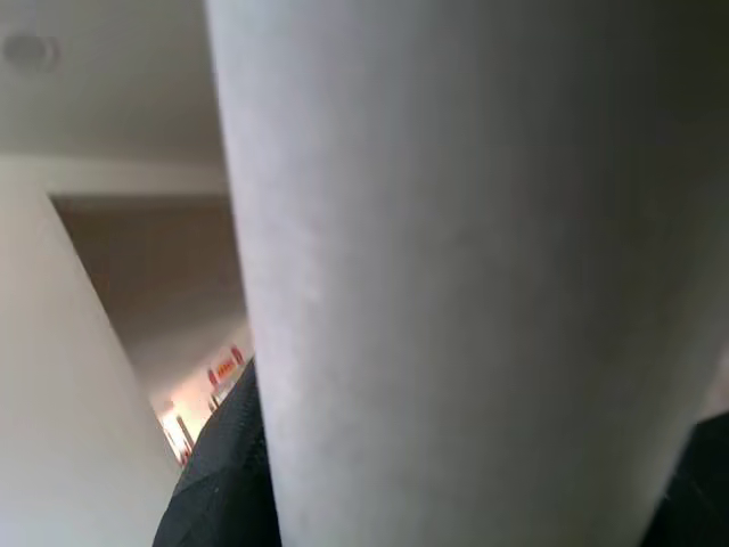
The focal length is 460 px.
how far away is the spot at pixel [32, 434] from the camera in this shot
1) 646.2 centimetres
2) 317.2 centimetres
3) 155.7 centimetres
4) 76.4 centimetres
4
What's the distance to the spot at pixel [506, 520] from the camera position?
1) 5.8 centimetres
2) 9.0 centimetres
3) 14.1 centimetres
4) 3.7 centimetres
1
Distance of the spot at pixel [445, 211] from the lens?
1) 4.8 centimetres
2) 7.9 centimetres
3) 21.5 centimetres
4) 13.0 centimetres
1
